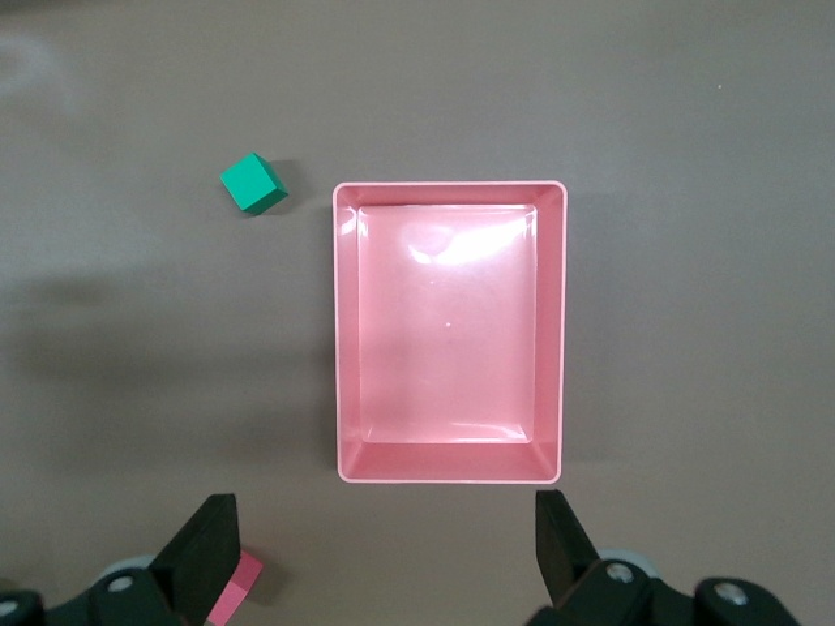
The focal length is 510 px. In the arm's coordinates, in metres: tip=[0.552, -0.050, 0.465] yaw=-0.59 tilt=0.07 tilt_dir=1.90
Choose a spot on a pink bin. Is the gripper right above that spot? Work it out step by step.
Pink bin: pixel (342, 327)
Where the gripper would land: (428, 334)
Offset right in the picture: about -0.093 m
Offset up in the picture: about 0.017 m
Picture right, in the arm's axes = (cos(yaw), sin(yaw)) = (cos(-0.59), sin(-0.59)) = (0.831, -0.556)
Picture up, in the arm's axes = (-sin(yaw), cos(yaw)) = (0.556, 0.831)
Move = offset right * picture right + offset up * picture up = -0.093 * (0.831, -0.556) + 0.017 * (0.556, 0.831) = (-0.068, 0.066) m
Target = tip + move = (0.552, -0.050) + (-0.068, 0.066) = (0.484, 0.016) m
Distance to move = sqrt((-0.068)^2 + 0.066^2) = 0.095 m
Lined up (within 0.02 m)? 0.095 >= 0.02, so no
